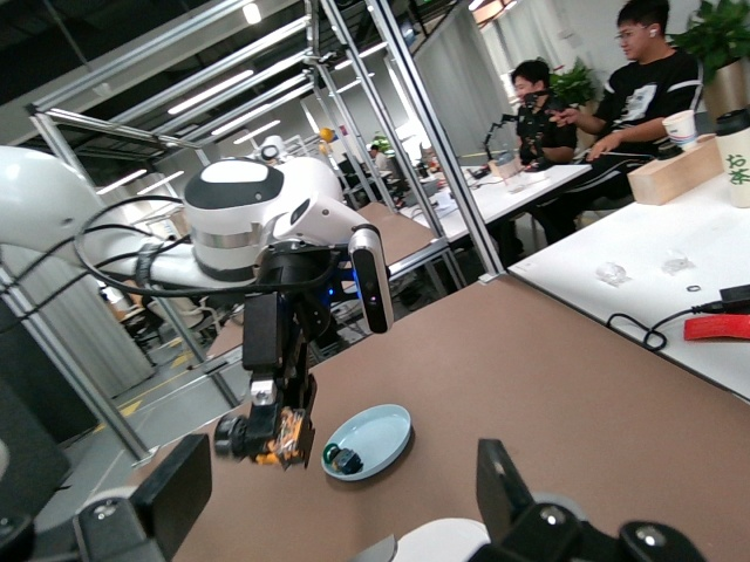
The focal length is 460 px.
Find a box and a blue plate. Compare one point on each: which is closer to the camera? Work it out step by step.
Box: at (662, 180), depth: about 121.3 cm
Blue plate: at (376, 433), depth: about 87.3 cm
Comparison: 87.3 < 121.3
Closer: blue plate
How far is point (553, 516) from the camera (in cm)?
10.2
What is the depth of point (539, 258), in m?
1.291
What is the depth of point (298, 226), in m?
0.433
